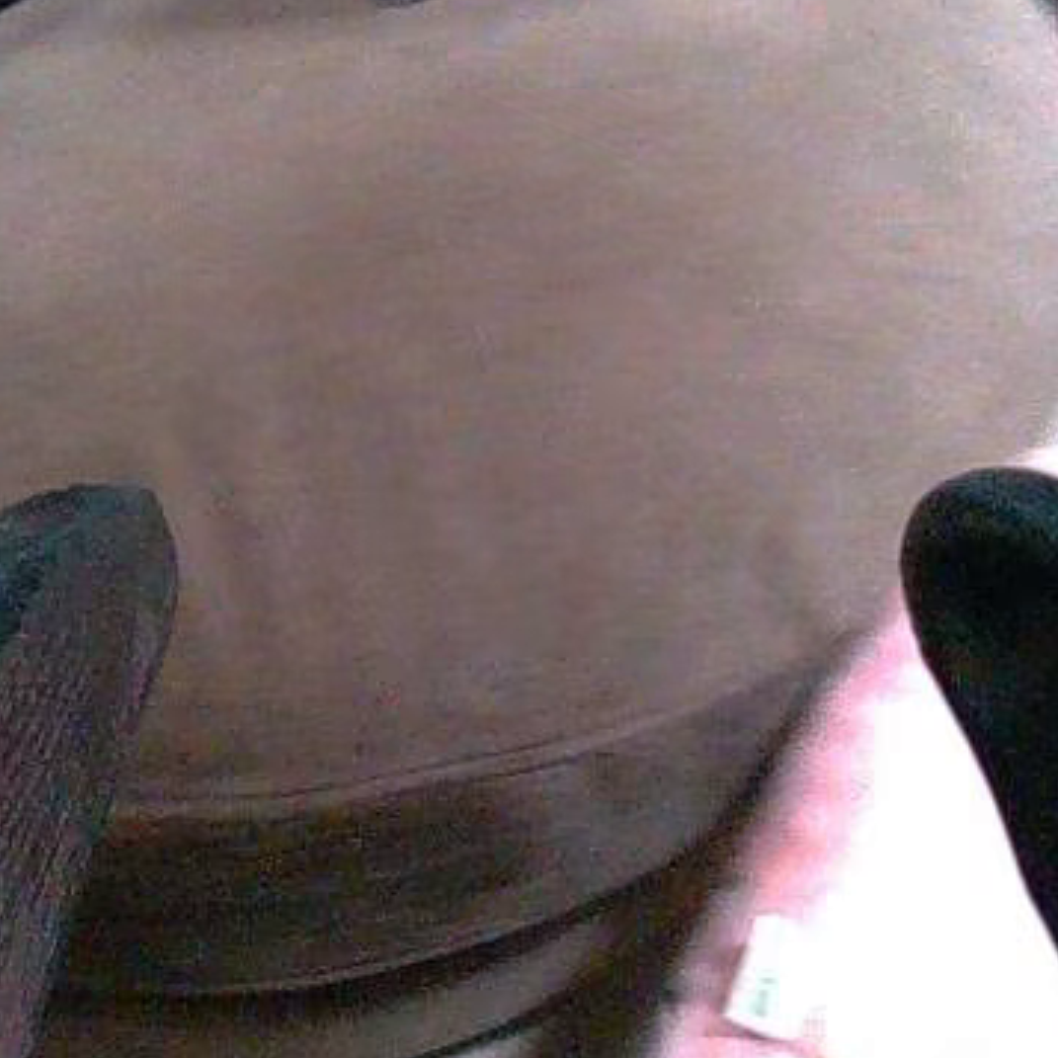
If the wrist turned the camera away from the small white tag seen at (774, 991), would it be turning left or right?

left

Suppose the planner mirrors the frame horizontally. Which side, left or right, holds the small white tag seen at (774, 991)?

left

